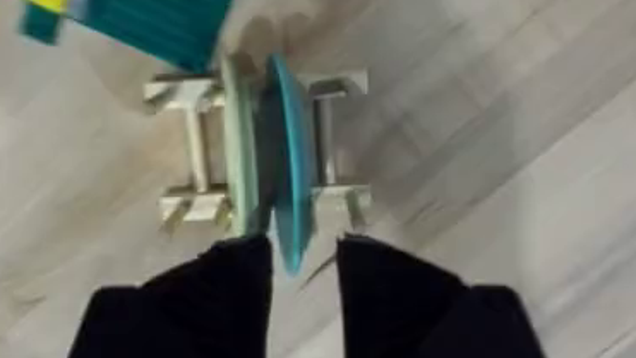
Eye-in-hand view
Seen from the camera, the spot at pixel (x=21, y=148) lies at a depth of 37.7 centimetres.
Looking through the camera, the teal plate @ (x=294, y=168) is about 26.7 centimetres away.
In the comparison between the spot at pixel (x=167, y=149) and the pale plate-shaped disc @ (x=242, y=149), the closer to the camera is the pale plate-shaped disc @ (x=242, y=149).
